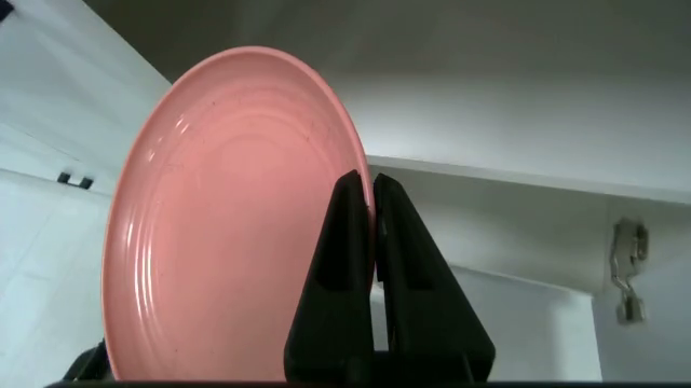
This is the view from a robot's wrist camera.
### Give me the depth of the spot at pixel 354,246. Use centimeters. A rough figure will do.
Roughly 9 cm

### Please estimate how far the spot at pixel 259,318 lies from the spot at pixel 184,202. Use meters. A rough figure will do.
Roughly 0.08 m

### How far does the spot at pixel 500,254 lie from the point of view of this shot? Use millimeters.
Roughly 438 mm

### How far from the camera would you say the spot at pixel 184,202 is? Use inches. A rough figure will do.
Roughly 7 in

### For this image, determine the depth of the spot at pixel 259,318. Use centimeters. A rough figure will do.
Roughly 15 cm

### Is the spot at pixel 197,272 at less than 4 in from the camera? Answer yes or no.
No

